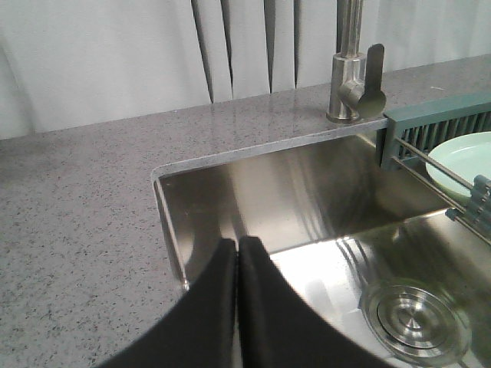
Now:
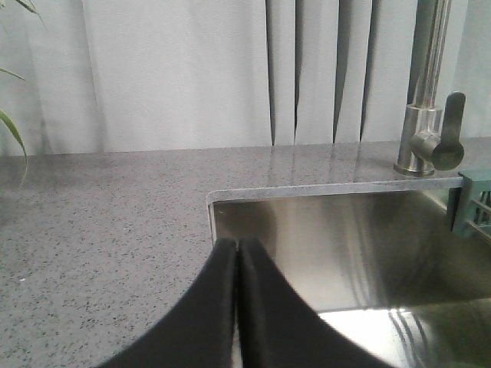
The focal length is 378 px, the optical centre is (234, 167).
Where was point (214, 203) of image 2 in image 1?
[160, 178]
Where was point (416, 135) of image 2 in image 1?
[344, 85]
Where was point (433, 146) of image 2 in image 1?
[359, 96]
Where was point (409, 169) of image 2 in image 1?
[339, 117]
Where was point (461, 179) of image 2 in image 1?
[386, 120]
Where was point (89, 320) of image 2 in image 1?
[54, 328]
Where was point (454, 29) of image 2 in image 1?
out of view
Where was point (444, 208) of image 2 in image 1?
[374, 147]
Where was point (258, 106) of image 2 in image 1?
[191, 66]
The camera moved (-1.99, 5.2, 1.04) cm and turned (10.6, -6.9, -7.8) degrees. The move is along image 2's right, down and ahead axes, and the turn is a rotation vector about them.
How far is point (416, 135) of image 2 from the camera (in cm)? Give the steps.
Match in image 1: (344, 85)
Lens distortion: small
Corrected for the turn = (344, 85) rotated by (-10.6, 6.9, 7.8) degrees = (398, 173)
Parallax in y = 173 − 135 = 38 px
Pixels from centre = 173 − 167 = 6 px
Depth = (focal length × move down − pixels from centre × move ahead) / parallax = (378 × 5.2 − 6 × 1.04) / 38 = (1965.6 − 6.24) / 38 = 1959.36 / 38 = 51.6 cm
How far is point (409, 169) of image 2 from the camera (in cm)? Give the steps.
Match in image 1: (339, 117)
Lens distortion: small
Corrected for the turn = (339, 117) rotated by (-10.6, 6.9, 7.8) degrees = (391, 205)
Parallax in y = 205 − 169 = 36 px
Pixels from centre = 205 − 167 = 38 px
Depth = (focal length × move down − pixels from centre × move ahead) / parallax = (378 × 5.2 − 38 × 1.04) / 36 = (1965.6 − 39.52) / 36 = 1926.08 / 36 = 53.5 cm
